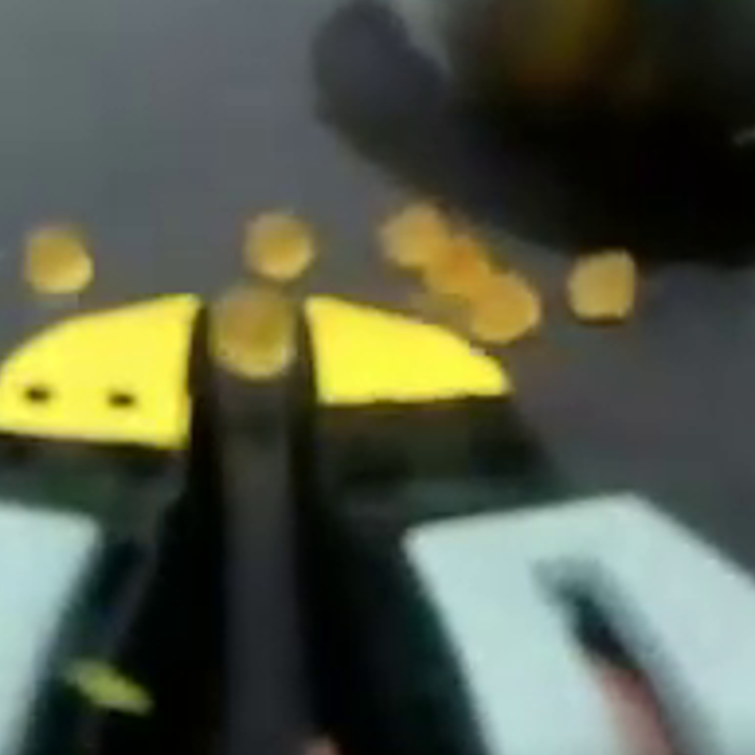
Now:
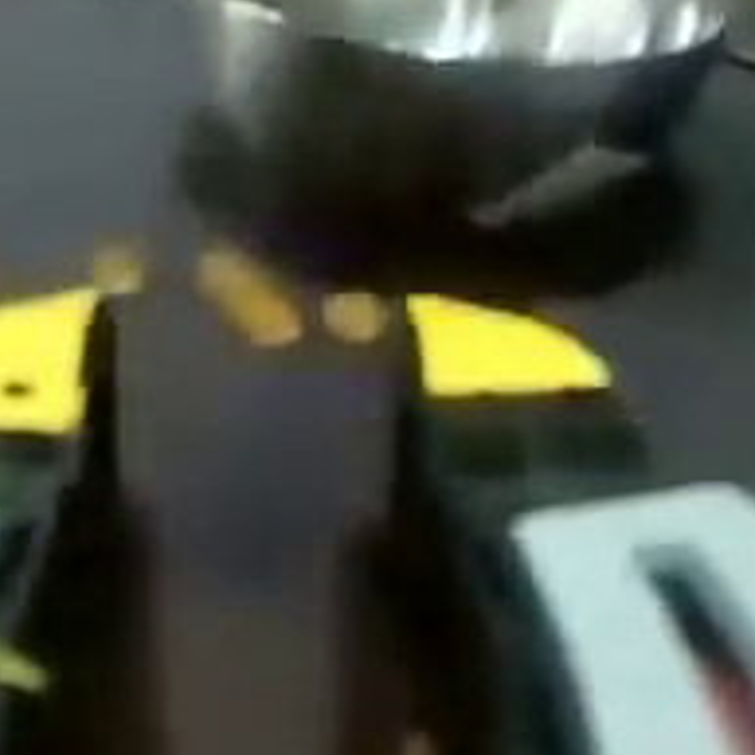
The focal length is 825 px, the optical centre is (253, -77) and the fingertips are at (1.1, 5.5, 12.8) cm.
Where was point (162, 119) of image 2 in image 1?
[288, 27]
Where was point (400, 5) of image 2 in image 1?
out of view
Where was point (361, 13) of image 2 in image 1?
out of view
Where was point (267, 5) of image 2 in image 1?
out of view
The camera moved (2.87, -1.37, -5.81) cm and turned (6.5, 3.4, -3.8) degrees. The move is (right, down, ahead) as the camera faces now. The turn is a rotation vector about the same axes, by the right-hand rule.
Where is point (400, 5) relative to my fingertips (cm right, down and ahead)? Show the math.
Match in image 1: out of view, so can't triangulate
Depth ≈ 35.4 cm
Right of the camera = (x − centre x) × depth ÷ focal length = (400 − 253) × 35.4 ÷ 825 = 6.3 cm
Down from the camera = (y − centre y) × depth ÷ focal length = (5 − (-77)) × 35.4 ÷ 825 = 3.5 cm
From the fingertips = (right, down, depth) − fingertips = (6.3, 3.5, 35.4) − (1.1, 5.5, 12.8) = (5.2, -2.0, 22.6) cm
Between the fingers? no
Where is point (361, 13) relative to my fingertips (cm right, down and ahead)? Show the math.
Match in image 1: out of view, so can't triangulate
Depth ≈ 35.2 cm
Right of the camera = (x − centre x) × depth ÷ focal length = (361 − 253) × 35.2 ÷ 825 = 4.6 cm
Down from the camera = (y − centre y) × depth ÷ focal length = (13 − (-77)) × 35.2 ÷ 825 = 3.8 cm
From the fingertips = (right, down, depth) − fingertips = (4.6, 3.8, 35.2) − (1.1, 5.5, 12.8) = (3.5, -1.7, 22.4) cm
Between the fingers? no
